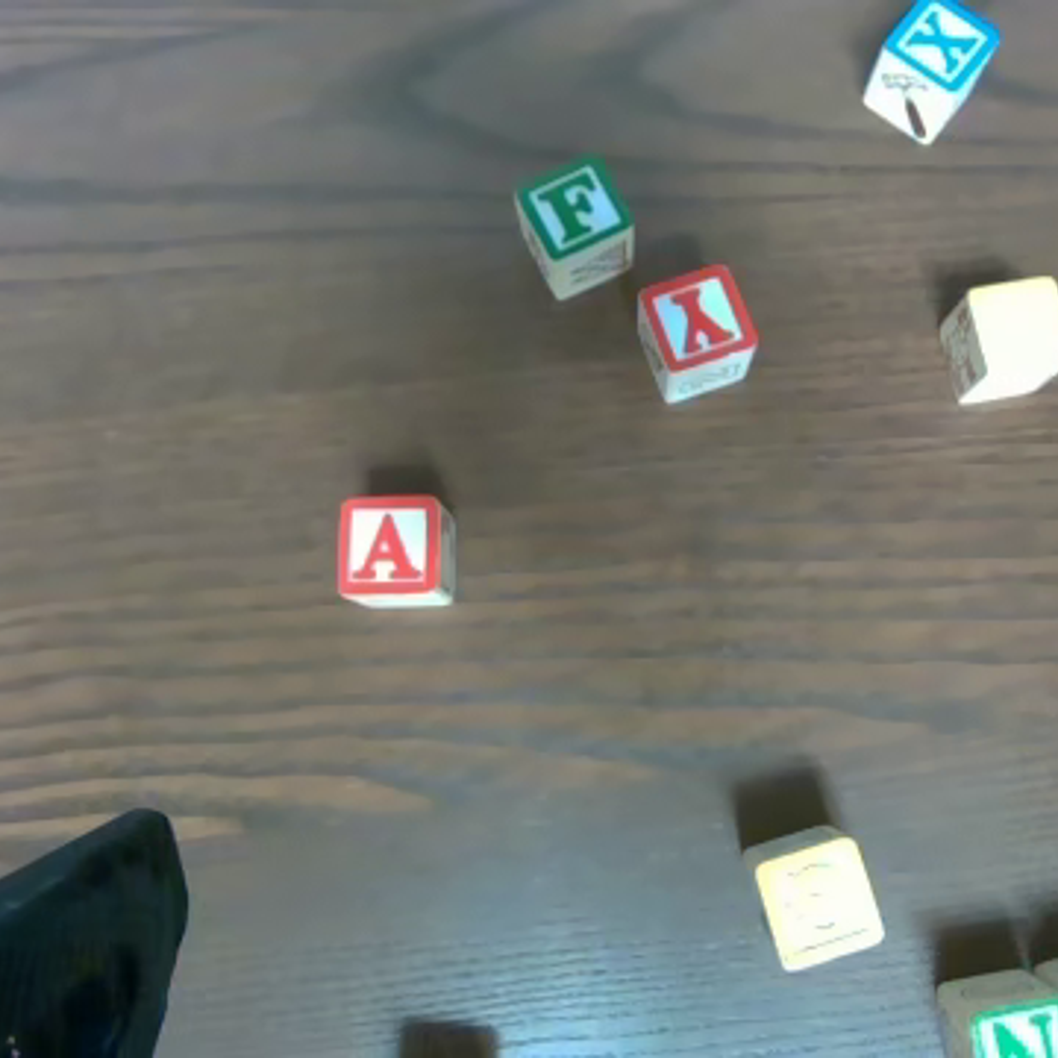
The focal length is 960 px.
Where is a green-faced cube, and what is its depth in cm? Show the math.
Pixel: (574, 210)
Opposite edges: (551, 174), (604, 279)
Span in the image = √((604 - 551)² + (279 - 174)²) = 118 px
Real span ≈ 3.8 cm
Depth = focal length × real span / span in the image = 960 × 3.8 / 118 = 30.9 cm
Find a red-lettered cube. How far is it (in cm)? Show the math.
Pixel: (398, 562)
Opposite edges: (339, 552), (454, 552)
Span in the image = 454 - 339 = 115 px
Real span ≈ 3.4 cm
Depth = focal length × real span / span in the image = 960 × 3.4 / 115 = 28.4 cm
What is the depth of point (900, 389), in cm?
33.0
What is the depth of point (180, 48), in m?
0.352
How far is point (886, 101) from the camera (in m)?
0.341
